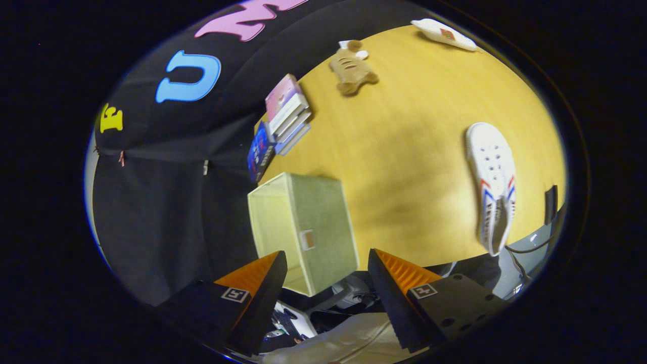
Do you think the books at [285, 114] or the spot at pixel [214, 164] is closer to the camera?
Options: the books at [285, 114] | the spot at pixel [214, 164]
the books at [285, 114]

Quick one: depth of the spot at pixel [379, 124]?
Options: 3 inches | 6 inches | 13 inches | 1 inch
13 inches

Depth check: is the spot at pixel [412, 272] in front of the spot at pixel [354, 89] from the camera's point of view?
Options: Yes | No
Yes

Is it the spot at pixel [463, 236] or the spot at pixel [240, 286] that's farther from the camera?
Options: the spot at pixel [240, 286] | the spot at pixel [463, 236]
the spot at pixel [463, 236]

